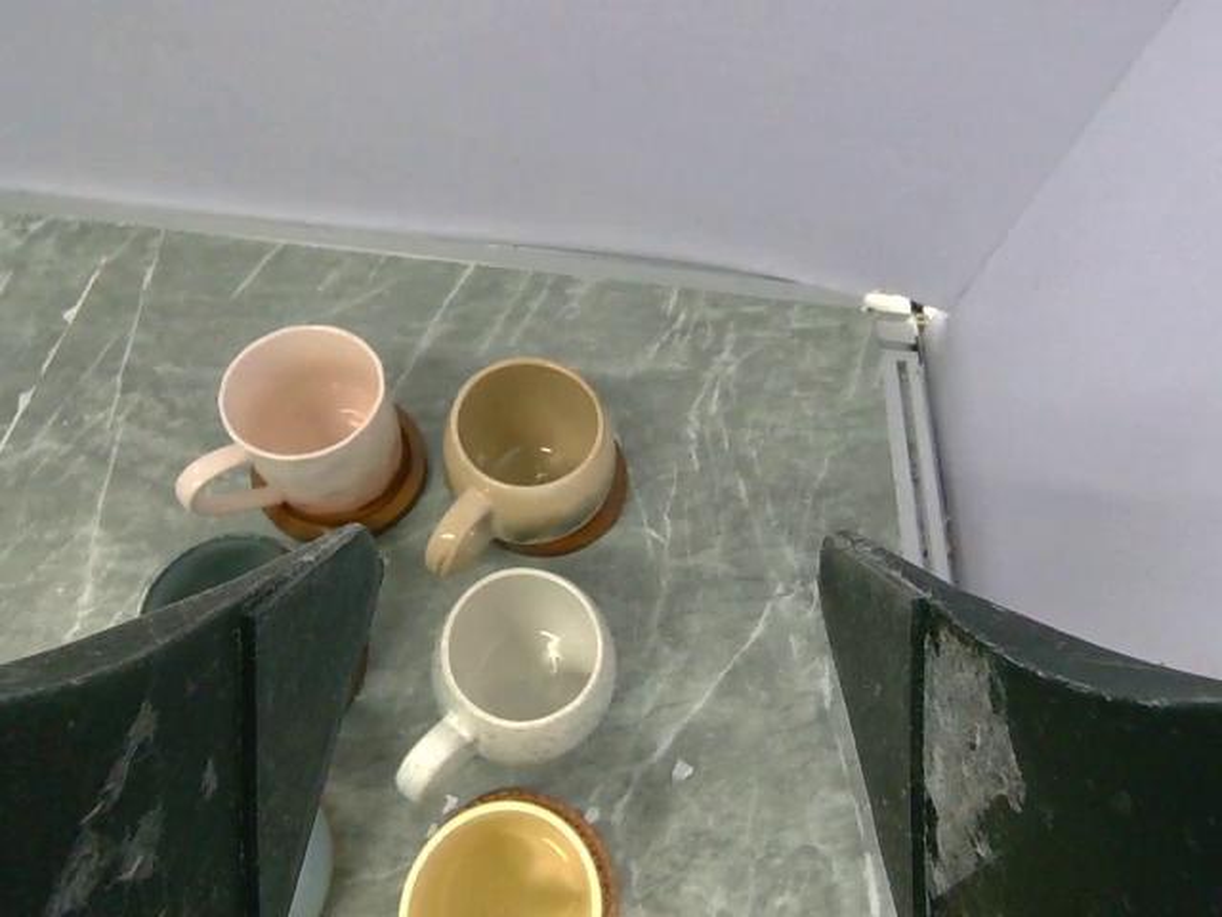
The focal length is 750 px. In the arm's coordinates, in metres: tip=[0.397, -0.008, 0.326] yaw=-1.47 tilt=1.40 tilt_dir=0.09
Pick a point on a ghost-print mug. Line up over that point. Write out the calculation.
Ghost-print mug: pixel (524, 660)
Spot straight below the gripper: (576, 741)
Error right in the image: about -0.031 m
Error up in the image: about 0.052 m
Image right, in the arm's axes = (cos(yaw), sin(yaw)) = (cos(-1.47), sin(-1.47)) = (0.101, -0.995)
Image up, in the arm's axes = (-sin(yaw), cos(yaw)) = (0.995, 0.101)
Move = error right * image right + error up * image up = -0.031 * (0.101, -0.995) + 0.052 * (0.995, 0.101) = (0.049, 0.036) m
Goal = tip + move = (0.397, -0.008) + (0.049, 0.036) = (0.446, 0.028) m
Length of the move = sqrt(0.049^2 + 0.036^2) = 0.061 m
Lined up before moving (within 0.02 m)? 0.061 >= 0.02, so no
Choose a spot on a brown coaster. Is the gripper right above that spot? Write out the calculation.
Brown coaster: pixel (388, 511)
Spot straight below the gripper: (576, 741)
Error right in the image: about -0.122 m
Error up in the image: about 0.143 m
Image right, in the arm's axes = (cos(yaw), sin(yaw)) = (cos(-1.47), sin(-1.47)) = (0.101, -0.995)
Image up, in the arm's axes = (-sin(yaw), cos(yaw)) = (0.995, 0.101)
Move = error right * image right + error up * image up = -0.122 * (0.101, -0.995) + 0.143 * (0.995, 0.101) = (0.130, 0.136) m
Goal = tip + move = (0.397, -0.008) + (0.130, 0.136) = (0.527, 0.128) m
Length of the move = sqrt(0.130^2 + 0.136^2) = 0.188 m
Lined up (within 0.02 m)? 0.188 >= 0.02, so no
